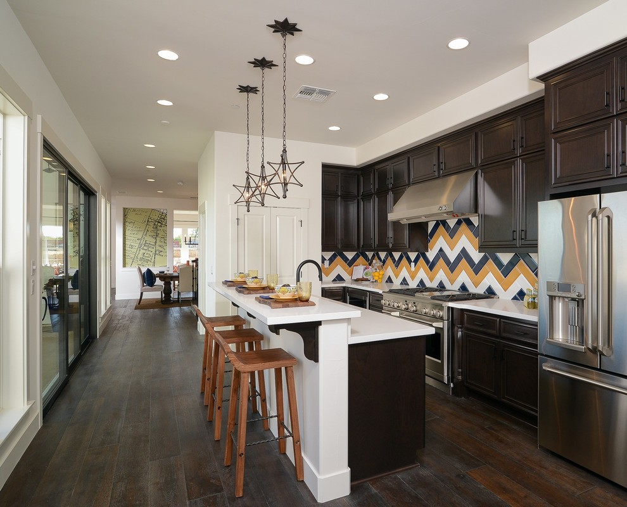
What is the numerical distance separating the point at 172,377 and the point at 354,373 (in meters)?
2.60

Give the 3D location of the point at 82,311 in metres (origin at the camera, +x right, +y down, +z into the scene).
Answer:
(-3.04, 0.76, 5.11)

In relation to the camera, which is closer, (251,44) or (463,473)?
(463,473)

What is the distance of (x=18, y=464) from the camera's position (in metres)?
2.40

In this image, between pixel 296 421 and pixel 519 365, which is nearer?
pixel 296 421

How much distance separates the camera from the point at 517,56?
3.00m

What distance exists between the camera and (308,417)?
7.35ft

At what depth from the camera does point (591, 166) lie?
240cm

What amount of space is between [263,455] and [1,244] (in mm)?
2182

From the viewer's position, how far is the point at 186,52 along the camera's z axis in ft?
9.72

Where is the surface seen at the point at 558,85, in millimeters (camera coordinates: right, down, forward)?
(1646, -1124, 2609)

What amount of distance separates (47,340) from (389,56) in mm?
3692

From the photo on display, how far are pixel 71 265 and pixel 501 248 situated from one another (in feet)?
14.9

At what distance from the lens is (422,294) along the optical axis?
158 inches

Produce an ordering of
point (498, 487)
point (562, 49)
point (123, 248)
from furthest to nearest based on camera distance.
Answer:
point (123, 248)
point (562, 49)
point (498, 487)

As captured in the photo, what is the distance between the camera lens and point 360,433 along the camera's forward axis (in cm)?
219

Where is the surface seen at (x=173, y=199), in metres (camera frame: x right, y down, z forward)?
(-4.04, -1.54, 11.21)

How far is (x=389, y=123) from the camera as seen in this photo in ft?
15.2

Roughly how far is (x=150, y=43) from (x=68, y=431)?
290 centimetres

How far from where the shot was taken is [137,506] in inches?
78.5

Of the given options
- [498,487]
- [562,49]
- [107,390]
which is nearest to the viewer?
[498,487]

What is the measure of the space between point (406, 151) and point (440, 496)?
3752 millimetres

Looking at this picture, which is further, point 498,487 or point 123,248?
point 123,248
